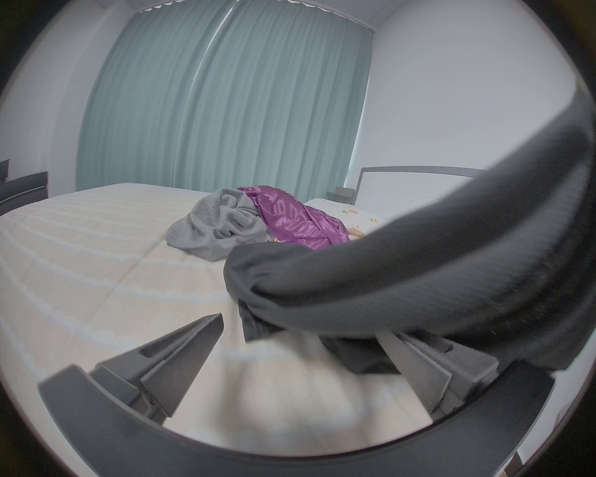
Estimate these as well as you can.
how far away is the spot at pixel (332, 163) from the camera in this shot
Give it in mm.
Roughly 1543 mm from the viewpoint.
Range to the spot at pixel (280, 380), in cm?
11.0 cm from the camera.
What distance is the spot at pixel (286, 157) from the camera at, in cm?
About 139.9 cm from the camera.
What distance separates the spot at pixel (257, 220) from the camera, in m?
About 0.364 m.
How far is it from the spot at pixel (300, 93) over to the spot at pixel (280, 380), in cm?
183.8 cm or so.
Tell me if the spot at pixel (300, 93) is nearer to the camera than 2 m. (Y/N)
Y
